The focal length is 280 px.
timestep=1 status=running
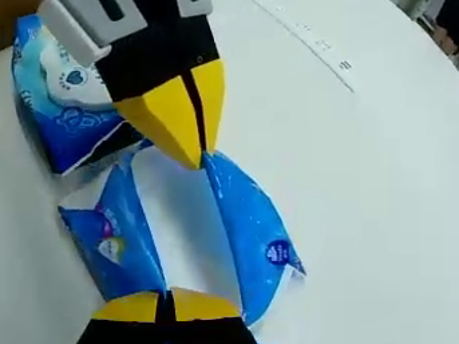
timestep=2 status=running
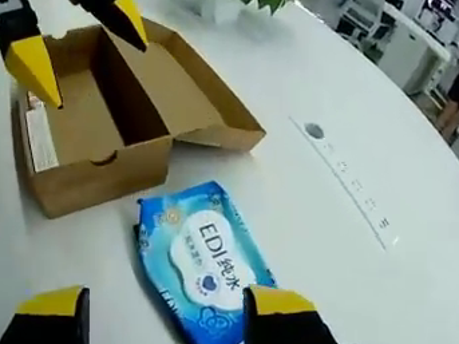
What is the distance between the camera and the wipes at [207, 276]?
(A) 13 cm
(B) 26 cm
(B) 26 cm
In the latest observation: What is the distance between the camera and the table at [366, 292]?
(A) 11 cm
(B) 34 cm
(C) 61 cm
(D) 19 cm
(B) 34 cm
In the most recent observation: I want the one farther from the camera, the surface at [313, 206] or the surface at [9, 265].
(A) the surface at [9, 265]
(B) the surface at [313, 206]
(B) the surface at [313, 206]
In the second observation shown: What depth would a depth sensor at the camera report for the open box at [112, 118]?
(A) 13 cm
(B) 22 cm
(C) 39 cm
(C) 39 cm
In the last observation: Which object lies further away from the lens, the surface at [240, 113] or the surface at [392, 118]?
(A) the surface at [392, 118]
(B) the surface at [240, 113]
(A) the surface at [392, 118]
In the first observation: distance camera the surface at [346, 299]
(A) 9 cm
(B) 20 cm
(B) 20 cm
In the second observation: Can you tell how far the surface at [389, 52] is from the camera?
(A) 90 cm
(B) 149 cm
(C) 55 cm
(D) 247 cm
(D) 247 cm
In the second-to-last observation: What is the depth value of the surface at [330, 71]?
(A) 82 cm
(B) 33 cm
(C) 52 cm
(B) 33 cm
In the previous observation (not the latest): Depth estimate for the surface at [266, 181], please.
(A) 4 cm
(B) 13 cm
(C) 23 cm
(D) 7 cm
(C) 23 cm
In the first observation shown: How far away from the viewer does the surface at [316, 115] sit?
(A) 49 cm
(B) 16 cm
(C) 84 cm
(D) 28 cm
(D) 28 cm
